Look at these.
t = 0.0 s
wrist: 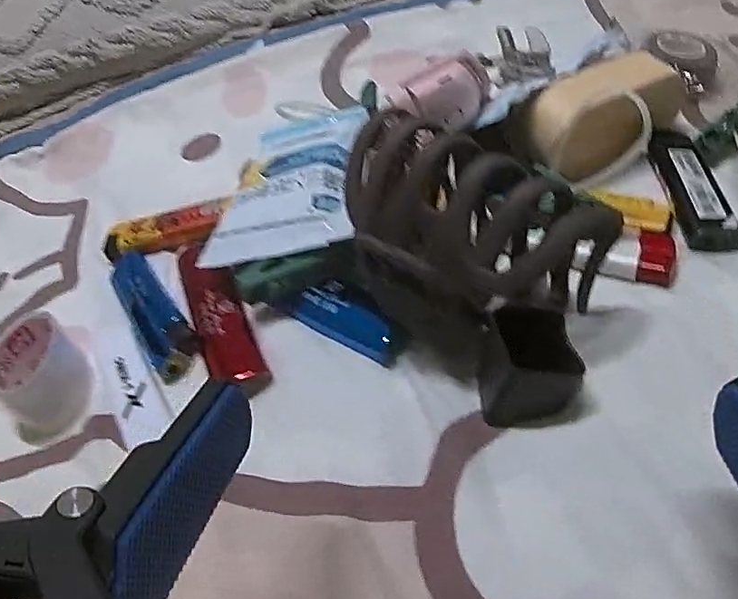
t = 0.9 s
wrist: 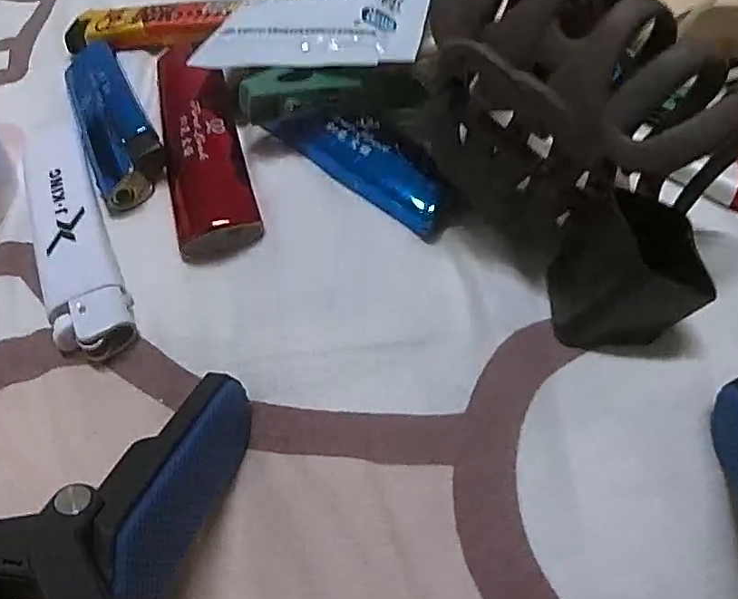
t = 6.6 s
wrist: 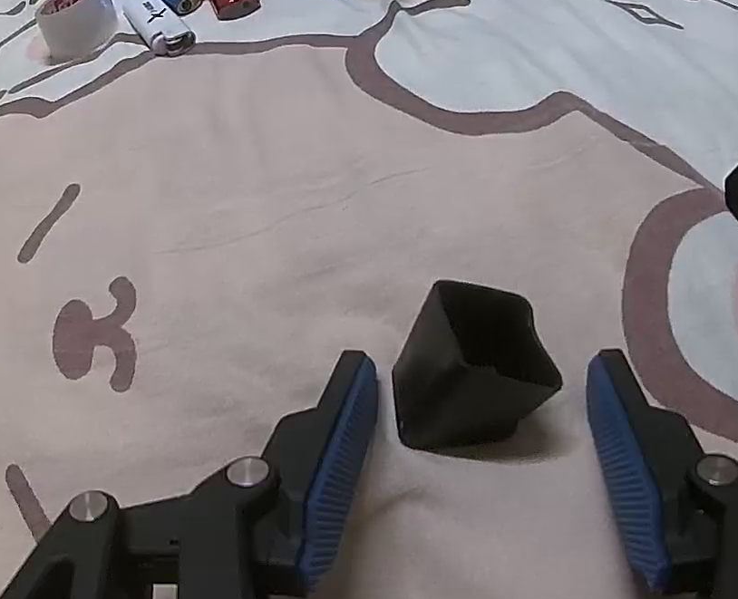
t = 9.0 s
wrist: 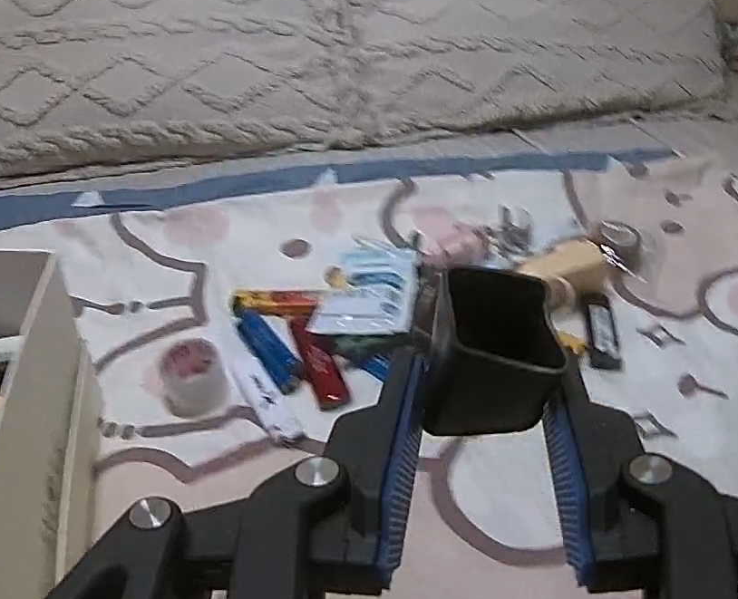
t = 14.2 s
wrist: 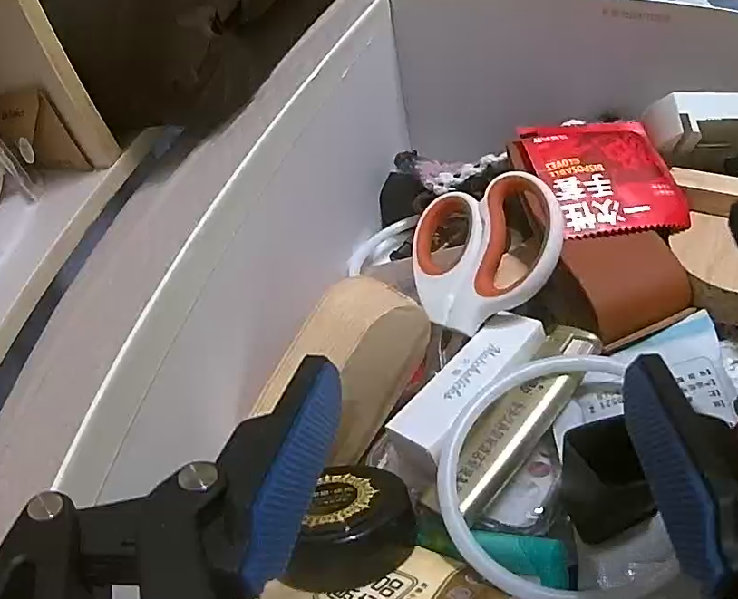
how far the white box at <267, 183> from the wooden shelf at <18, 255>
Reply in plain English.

That's roughly 30.6 cm.

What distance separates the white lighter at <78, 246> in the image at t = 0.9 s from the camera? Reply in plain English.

Close to 12.3 cm.

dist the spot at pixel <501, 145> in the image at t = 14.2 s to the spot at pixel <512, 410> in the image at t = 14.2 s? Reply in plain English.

Around 17.8 cm, point to point.

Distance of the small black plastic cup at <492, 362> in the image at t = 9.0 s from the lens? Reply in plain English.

I'd estimate 9.5 cm.

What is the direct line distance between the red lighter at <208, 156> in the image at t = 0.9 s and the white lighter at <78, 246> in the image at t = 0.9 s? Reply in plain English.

About 4.2 cm.

